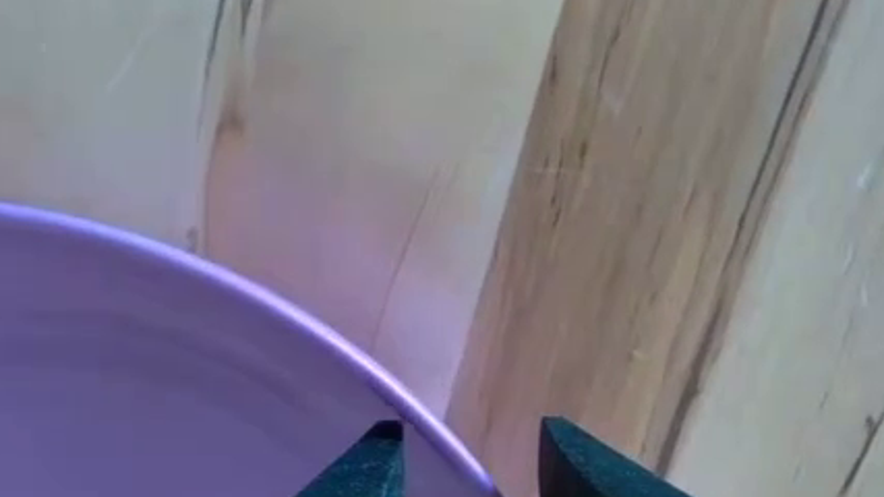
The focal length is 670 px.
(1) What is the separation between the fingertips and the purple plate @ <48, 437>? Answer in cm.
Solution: 8.5 cm
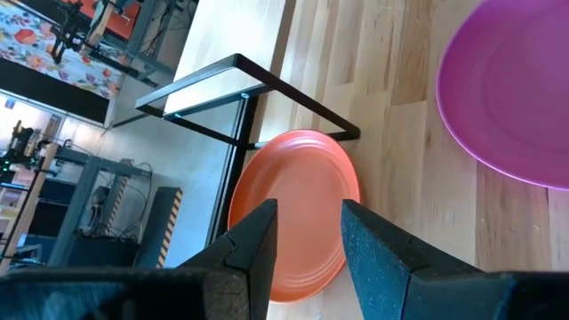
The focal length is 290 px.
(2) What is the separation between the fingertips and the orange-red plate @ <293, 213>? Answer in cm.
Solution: 25.0 cm
